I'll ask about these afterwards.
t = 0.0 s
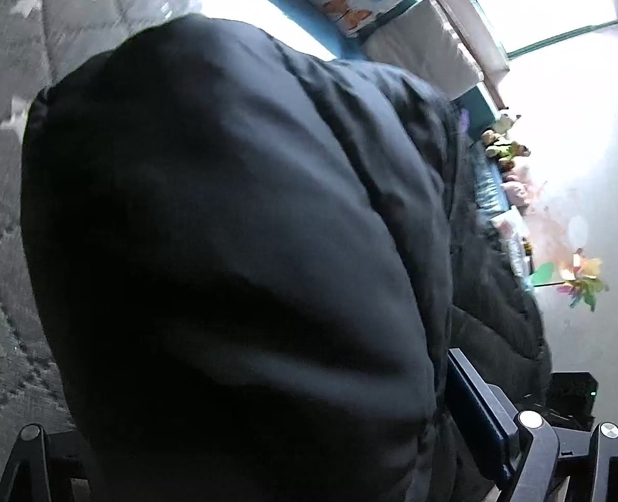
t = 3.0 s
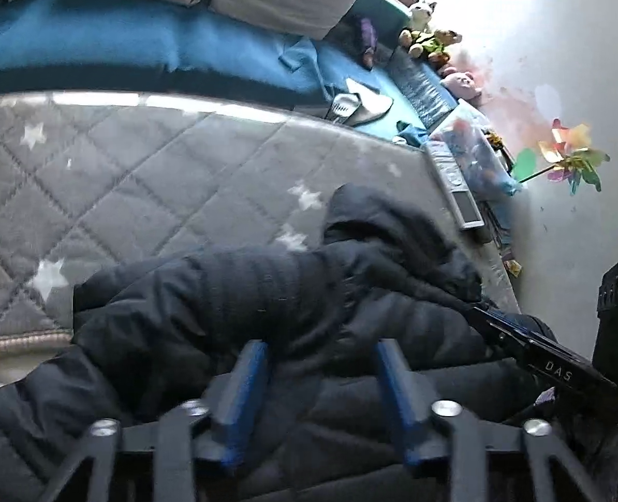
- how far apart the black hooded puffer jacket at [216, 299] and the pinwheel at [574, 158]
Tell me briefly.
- approx 1.14 m
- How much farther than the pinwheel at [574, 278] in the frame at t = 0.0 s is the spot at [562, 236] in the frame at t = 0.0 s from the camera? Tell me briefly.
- The spot at [562, 236] in the frame at t = 0.0 s sits 0.32 m further back.
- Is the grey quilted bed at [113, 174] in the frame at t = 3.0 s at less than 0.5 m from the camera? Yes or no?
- Yes
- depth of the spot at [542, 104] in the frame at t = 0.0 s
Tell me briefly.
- Depth: 1.68 m.
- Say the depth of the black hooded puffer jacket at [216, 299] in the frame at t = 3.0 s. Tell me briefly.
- 0.17 m.
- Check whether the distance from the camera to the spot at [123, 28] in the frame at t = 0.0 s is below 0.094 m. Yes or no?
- No
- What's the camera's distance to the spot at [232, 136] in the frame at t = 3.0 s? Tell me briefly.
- That's 0.29 m.
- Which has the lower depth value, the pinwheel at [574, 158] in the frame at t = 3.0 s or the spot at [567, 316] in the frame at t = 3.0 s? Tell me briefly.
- The pinwheel at [574, 158] in the frame at t = 3.0 s is nearer.
